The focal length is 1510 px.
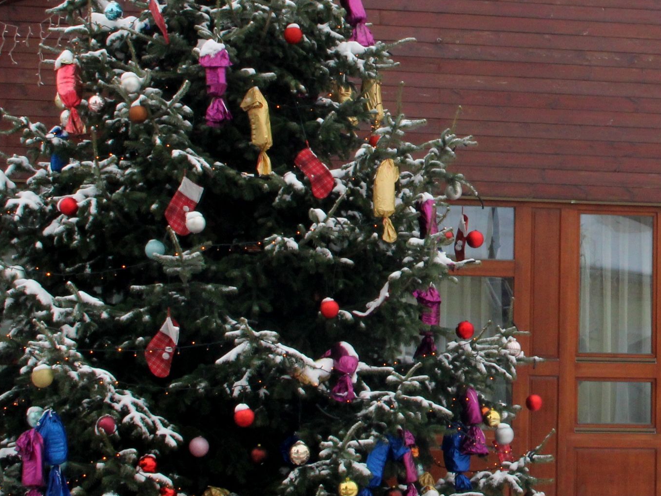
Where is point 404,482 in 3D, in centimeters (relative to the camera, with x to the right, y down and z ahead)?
(46, 142, 929)

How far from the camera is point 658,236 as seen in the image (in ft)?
39.7

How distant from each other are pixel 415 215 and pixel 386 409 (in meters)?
1.31

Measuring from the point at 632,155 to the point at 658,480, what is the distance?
261cm

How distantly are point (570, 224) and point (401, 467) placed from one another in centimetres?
360

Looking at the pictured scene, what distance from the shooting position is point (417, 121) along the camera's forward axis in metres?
9.68

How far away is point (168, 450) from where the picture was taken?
9011 millimetres

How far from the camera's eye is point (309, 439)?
29.1 ft

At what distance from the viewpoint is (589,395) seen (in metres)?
12.1

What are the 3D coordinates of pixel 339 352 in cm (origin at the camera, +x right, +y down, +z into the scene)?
(6, 60, 881)

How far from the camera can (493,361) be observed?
376 inches

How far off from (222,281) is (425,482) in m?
1.75

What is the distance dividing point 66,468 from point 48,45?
423 cm

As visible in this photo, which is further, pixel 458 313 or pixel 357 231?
pixel 458 313

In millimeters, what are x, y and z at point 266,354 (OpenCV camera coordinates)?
(-344, 589, 8630)

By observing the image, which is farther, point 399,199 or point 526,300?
point 526,300

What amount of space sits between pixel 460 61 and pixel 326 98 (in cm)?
282

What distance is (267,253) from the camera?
889cm

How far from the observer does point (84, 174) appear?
9110 millimetres

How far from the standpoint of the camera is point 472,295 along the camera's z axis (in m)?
12.2
